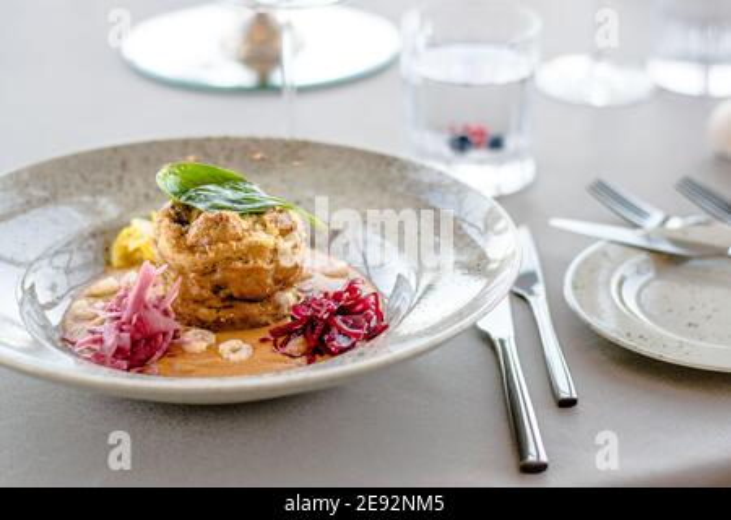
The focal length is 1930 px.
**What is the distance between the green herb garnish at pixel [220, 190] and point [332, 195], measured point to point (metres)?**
Just about 0.134 metres.

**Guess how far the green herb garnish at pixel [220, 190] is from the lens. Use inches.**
I'd estimate 39.8 inches.

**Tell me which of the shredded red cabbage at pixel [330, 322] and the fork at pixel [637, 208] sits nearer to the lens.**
The shredded red cabbage is nearer the lens.

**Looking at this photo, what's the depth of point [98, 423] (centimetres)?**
The depth is 95.8 centimetres.

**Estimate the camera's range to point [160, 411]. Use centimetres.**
96.4 centimetres from the camera.

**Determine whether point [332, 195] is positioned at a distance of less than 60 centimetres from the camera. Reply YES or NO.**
NO

